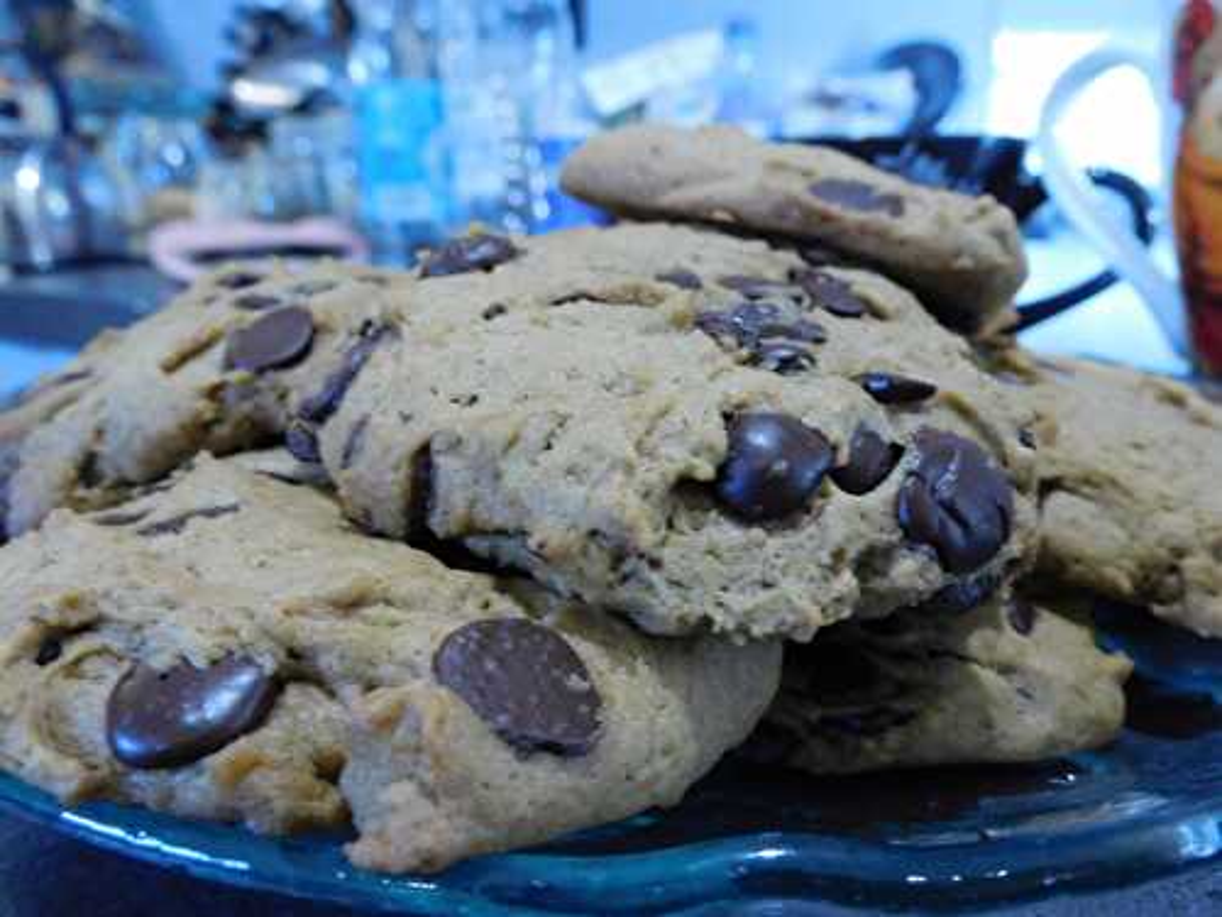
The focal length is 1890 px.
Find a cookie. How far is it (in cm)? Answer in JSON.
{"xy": [687, 436], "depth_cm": 19.2}
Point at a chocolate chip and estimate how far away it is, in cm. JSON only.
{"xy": [184, 710], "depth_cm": 18.6}
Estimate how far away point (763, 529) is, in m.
0.191
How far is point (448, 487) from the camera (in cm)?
19.7
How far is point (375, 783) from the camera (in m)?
0.183
